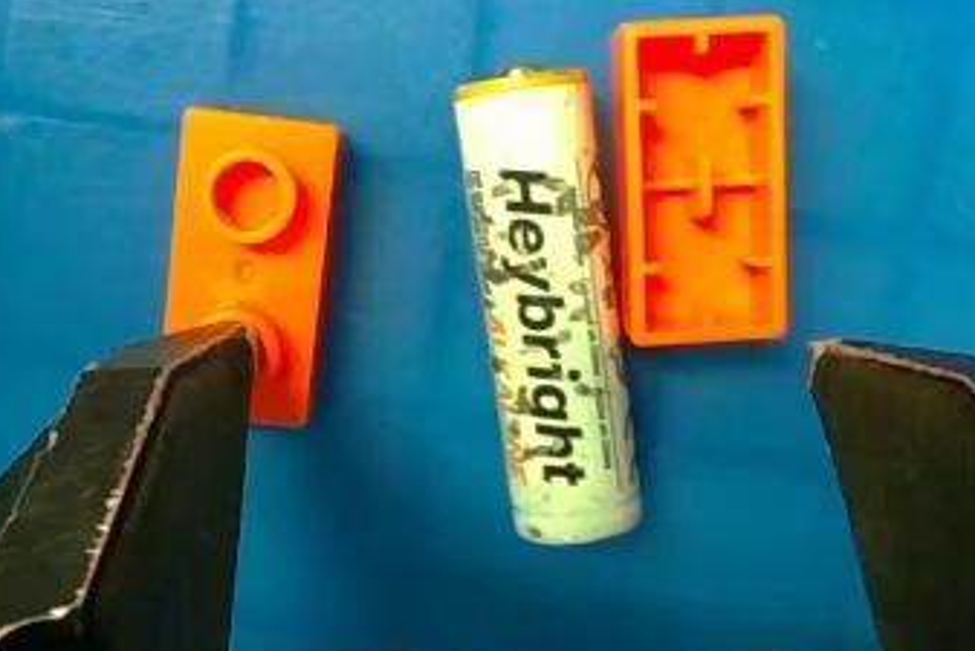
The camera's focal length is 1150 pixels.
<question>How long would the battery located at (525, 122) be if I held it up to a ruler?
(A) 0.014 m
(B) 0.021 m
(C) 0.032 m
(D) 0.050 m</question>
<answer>(D)</answer>
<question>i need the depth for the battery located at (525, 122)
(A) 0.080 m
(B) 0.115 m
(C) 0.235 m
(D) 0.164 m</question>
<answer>(B)</answer>
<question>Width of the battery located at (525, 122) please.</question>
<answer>0.014 m</answer>
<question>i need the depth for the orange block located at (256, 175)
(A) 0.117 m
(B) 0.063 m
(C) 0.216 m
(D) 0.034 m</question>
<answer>(A)</answer>
